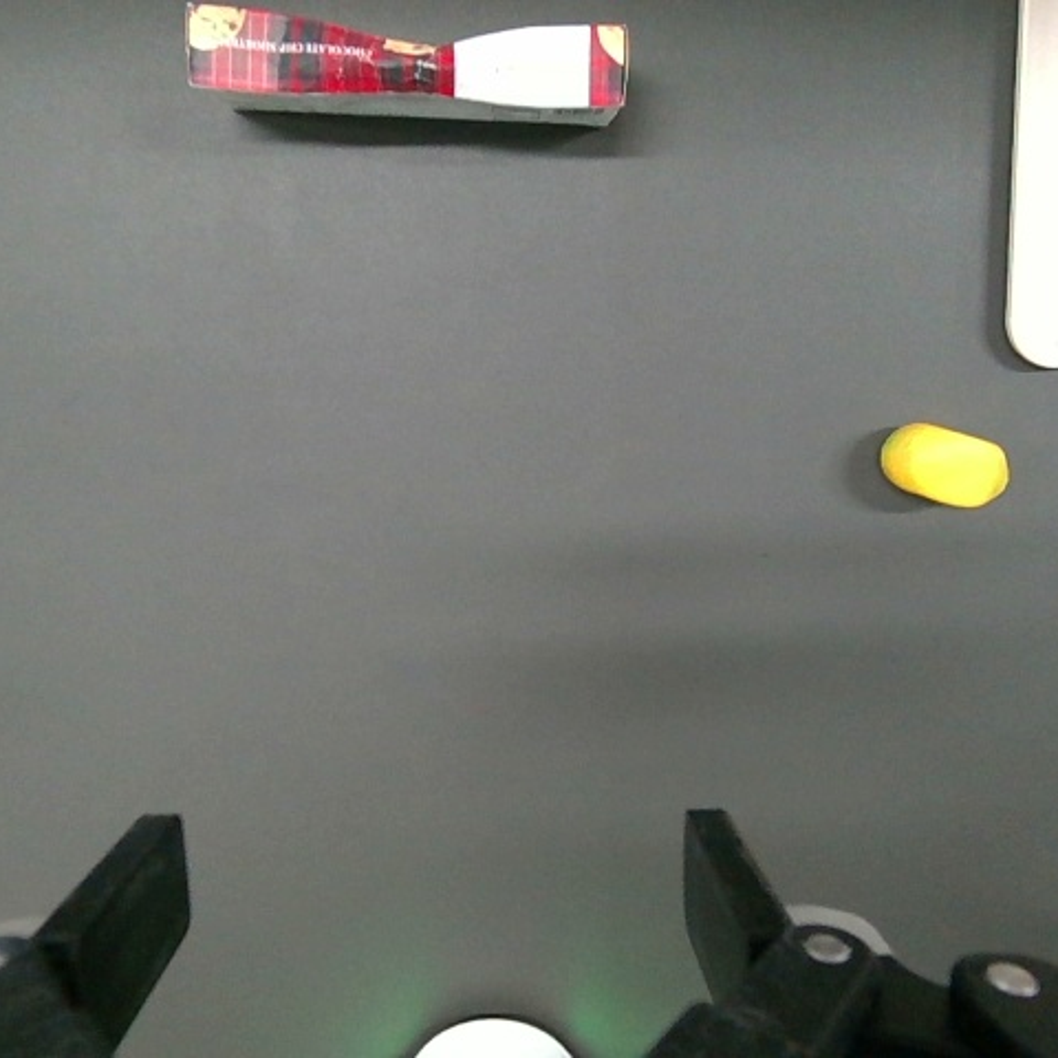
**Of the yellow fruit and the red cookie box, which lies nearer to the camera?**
The red cookie box.

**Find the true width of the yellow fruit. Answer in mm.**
Approximately 45 mm.

